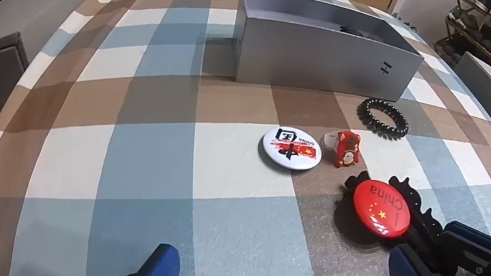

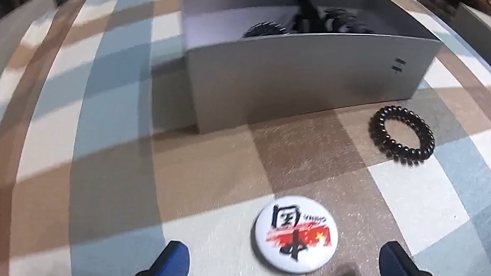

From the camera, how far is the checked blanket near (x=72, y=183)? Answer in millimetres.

129mm

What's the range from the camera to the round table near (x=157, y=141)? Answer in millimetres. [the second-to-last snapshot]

165mm

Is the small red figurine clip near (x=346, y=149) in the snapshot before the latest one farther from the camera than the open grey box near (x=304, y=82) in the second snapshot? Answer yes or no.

yes

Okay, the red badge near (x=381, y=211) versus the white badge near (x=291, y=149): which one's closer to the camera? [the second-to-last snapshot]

the red badge

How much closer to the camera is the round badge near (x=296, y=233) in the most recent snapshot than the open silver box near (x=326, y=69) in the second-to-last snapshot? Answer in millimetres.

94mm

